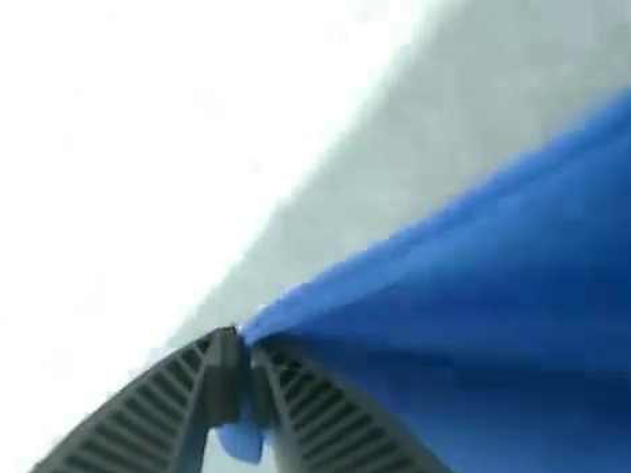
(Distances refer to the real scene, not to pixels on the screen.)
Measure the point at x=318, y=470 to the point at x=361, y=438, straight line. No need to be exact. 1 cm
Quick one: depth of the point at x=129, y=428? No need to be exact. 10 cm
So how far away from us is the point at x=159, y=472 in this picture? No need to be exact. 9 cm
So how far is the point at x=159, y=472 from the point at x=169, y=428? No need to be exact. 1 cm
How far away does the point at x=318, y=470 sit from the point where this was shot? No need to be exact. 9 cm
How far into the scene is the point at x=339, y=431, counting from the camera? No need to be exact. 10 cm
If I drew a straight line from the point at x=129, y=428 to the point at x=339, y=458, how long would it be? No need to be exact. 3 cm
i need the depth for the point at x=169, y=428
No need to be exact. 10 cm
